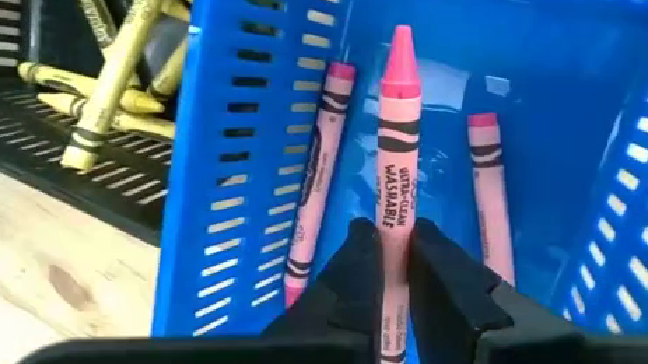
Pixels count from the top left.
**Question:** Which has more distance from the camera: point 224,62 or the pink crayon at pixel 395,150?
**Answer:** point 224,62

